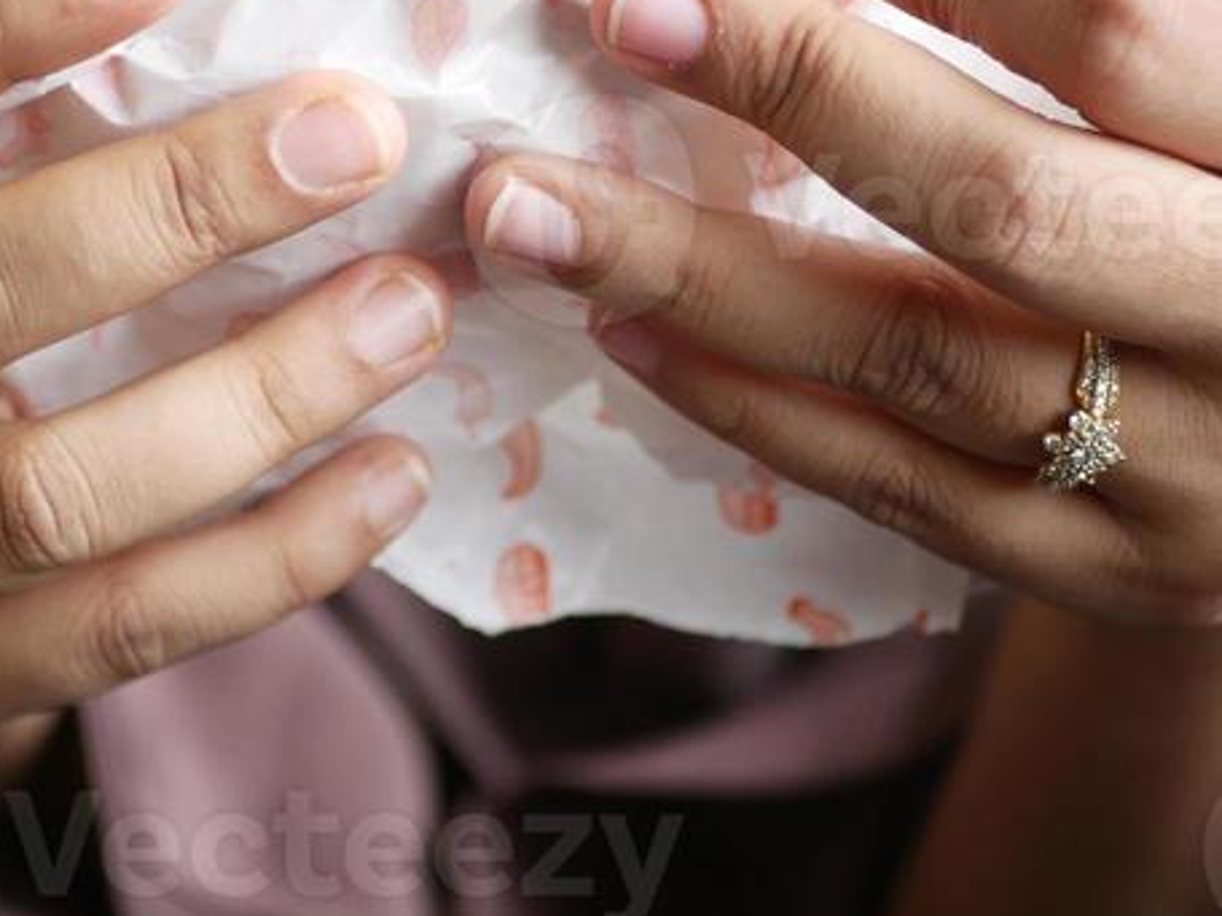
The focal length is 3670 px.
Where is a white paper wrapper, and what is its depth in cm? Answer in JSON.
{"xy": [525, 84], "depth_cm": 44.1}
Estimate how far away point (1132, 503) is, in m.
0.46
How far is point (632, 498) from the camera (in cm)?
49.3
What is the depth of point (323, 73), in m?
0.43
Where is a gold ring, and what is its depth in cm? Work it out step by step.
Position in the image: (1089, 425)
Edge pixels: (1070, 495), (1105, 339)
Apparent span = √((1105 - 1070)² + (495 - 339)²) = 160 px
Physical span ≈ 2.0 cm
Distance from the camera = focal length × physical span / apparent span = 3670 × 2.0 / 160 = 45.9 cm
